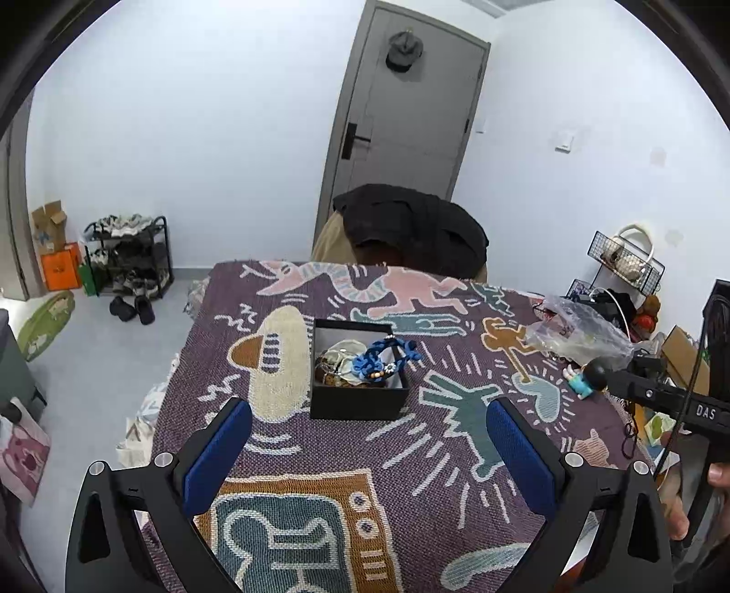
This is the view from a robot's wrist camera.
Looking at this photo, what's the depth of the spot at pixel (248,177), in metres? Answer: Around 1.429 metres.
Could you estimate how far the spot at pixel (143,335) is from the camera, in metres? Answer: Around 1.217 metres.
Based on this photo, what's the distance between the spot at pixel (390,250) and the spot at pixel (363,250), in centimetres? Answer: Roughly 8.0 centimetres.
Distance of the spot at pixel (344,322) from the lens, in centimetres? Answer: It's about 37.2 centimetres away.
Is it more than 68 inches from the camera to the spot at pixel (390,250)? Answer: nope
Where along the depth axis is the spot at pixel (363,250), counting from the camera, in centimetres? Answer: It's roughly 74.2 centimetres from the lens.
